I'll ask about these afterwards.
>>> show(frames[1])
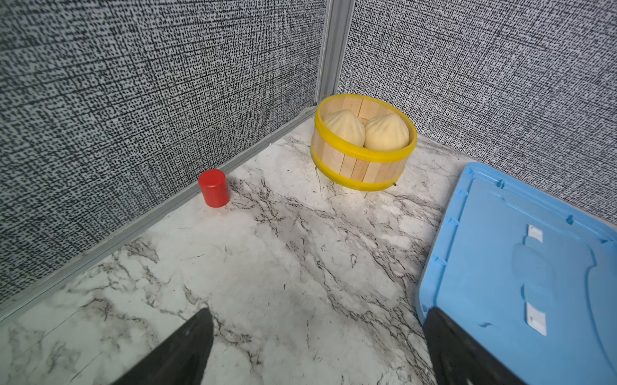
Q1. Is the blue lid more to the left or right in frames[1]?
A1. Right.

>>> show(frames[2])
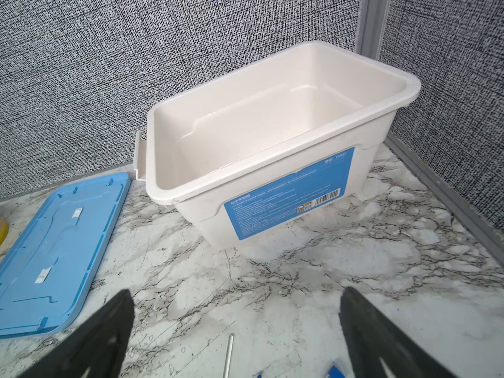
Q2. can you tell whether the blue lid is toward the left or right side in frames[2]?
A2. Left.

